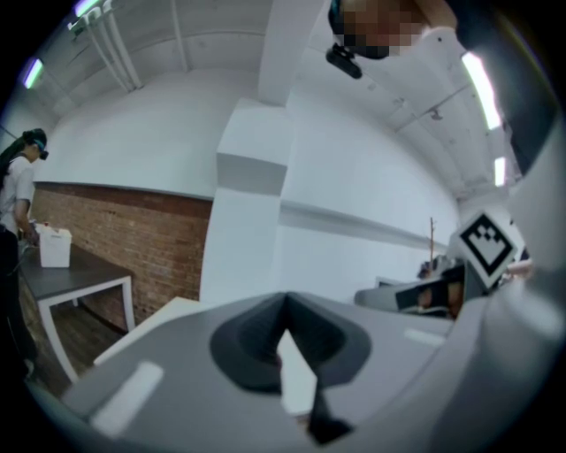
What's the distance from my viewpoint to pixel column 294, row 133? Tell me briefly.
Pixel column 294, row 133 sits 98.1 centimetres from the camera.
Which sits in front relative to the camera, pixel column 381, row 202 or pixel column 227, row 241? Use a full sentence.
In the comparison between pixel column 381, row 202 and pixel column 227, row 241, the closer to the camera is pixel column 227, row 241.
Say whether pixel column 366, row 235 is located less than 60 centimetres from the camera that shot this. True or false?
False
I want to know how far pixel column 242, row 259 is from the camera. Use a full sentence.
The image puts pixel column 242, row 259 at a depth of 74.0 centimetres.
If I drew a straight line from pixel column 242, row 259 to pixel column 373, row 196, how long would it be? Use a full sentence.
The 3D distance between pixel column 242, row 259 and pixel column 373, row 196 comes to 123.8 centimetres.
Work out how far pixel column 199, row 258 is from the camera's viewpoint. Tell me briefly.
Pixel column 199, row 258 sits 84.9 centimetres from the camera.
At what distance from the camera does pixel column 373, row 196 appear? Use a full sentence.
In this image, the depth of pixel column 373, row 196 is roughly 111.0 centimetres.
